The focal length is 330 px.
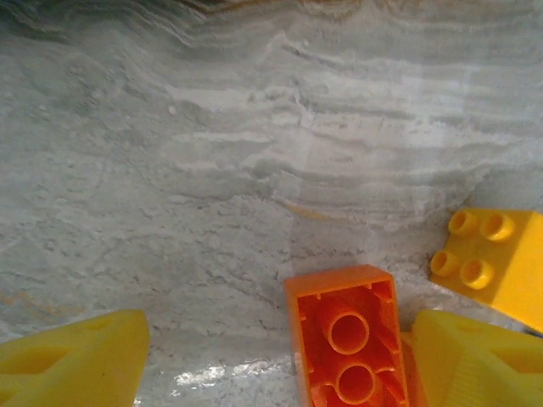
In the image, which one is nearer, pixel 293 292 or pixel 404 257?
pixel 293 292

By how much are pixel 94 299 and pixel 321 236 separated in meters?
0.081

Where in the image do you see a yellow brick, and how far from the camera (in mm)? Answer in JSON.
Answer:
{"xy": [488, 259], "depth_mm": 104}

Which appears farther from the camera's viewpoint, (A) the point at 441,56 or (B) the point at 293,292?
(A) the point at 441,56

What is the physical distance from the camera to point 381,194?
0.124m

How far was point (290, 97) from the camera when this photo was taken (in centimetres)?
11.9

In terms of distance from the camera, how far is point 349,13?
4.78 inches

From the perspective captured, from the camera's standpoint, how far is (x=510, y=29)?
13.1 centimetres

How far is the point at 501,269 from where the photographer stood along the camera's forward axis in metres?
0.098

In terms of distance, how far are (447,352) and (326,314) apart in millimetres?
37

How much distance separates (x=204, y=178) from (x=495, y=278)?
97mm

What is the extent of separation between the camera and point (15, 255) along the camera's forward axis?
0.107 metres

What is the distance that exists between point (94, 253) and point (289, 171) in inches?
2.83

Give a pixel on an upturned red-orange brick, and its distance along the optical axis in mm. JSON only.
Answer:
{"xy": [347, 340], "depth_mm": 103}

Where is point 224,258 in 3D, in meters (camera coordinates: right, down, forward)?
(-0.018, 0.019, 0.116)

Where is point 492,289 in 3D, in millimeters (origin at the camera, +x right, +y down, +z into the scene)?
(65, 26, 98)

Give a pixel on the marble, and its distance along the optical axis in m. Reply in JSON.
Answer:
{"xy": [255, 170], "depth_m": 0.118}

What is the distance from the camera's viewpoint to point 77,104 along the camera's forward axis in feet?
0.357

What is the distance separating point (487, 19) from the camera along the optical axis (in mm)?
129
